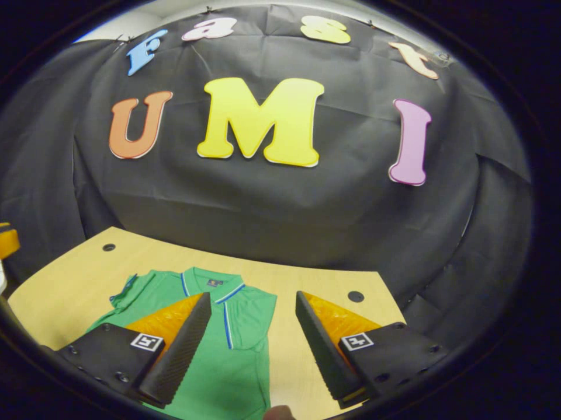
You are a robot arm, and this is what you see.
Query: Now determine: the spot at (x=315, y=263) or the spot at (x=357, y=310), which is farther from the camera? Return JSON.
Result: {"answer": "spot at (x=315, y=263)"}
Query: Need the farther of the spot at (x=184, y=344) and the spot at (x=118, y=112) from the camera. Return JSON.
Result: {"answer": "spot at (x=118, y=112)"}
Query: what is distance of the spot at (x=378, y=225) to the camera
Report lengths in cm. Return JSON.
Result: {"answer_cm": 54.6}
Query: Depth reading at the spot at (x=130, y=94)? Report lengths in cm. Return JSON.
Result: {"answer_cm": 40.2}
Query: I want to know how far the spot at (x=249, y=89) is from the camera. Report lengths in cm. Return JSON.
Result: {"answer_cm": 44.8}
